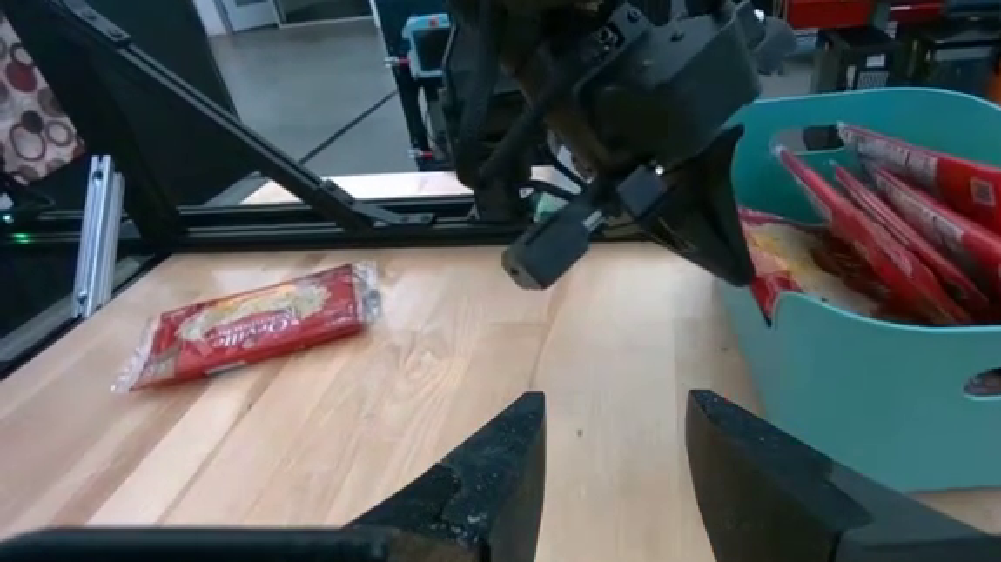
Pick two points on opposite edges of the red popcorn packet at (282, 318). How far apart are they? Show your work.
Real size ≈ 18.8 cm
Opposite edges: (132, 357), (378, 294)
Size in pixels = √((378 − 132)² + (357 − 294)²) = 254 px
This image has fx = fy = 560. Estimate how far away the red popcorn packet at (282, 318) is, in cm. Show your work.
Depth = focal length × real size / size in pixels = 560 × 18.8 / 254 = 41.4 cm
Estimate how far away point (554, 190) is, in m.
0.51
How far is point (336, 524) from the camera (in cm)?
29.4
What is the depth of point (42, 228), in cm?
62.3
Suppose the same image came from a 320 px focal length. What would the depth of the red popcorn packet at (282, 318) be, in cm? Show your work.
Depth = focal length × real size / size in pixels = 320 × 18.8 / 254 = 23.7 cm
